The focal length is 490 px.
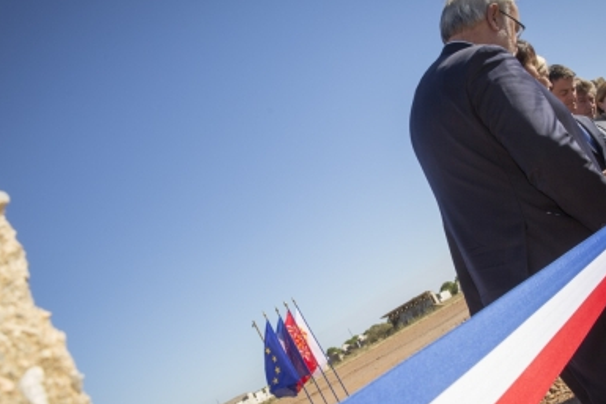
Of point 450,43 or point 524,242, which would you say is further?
point 450,43

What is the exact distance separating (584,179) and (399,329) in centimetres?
4416

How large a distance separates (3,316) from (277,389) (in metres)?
13.2

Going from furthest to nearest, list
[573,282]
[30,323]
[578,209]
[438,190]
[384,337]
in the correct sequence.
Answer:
[384,337] > [438,190] > [578,209] > [573,282] > [30,323]

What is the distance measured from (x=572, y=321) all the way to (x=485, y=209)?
2.01ft

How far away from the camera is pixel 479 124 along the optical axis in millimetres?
1867

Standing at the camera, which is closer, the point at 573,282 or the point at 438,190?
the point at 573,282

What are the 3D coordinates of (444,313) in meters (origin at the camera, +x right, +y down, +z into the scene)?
(9.90, 7.78, 32.94)

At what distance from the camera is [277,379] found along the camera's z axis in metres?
13.1

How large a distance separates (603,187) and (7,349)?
5.96 ft

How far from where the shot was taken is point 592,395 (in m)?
1.69

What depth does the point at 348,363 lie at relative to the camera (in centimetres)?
3238

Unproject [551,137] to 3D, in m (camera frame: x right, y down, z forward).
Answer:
(0.87, -0.22, 1.67)

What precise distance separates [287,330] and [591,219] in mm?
12671

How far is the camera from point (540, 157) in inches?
65.9

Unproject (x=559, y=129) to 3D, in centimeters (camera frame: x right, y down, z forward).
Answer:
(92, -26, 172)

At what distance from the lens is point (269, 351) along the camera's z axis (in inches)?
532

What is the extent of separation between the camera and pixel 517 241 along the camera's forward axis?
1.79 metres

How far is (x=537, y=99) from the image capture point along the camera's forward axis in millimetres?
1773

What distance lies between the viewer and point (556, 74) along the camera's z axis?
393 centimetres

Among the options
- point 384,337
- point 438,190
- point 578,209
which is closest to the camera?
point 578,209

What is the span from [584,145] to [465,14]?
800mm

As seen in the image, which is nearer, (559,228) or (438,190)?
(559,228)
